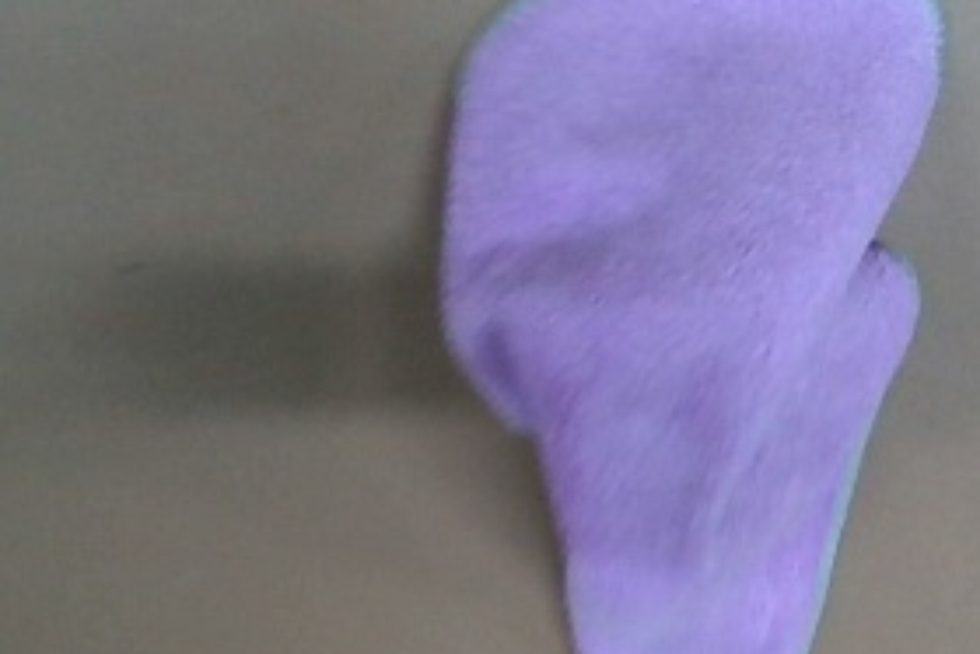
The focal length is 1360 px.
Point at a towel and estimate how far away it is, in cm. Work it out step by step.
Position in the image: (691, 117)
Edges: (444, 246), (915, 290)
Size in pixels = √((915 − 444)² + (290 − 246)²) = 473 px
Real size ≈ 10.5 cm
Depth = focal length × real size ÷ size in pixels = 1360 × 10.5 ÷ 473 = 30.2 cm
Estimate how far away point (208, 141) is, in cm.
29.8
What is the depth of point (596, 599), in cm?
32.1
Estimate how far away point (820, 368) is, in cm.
29.8
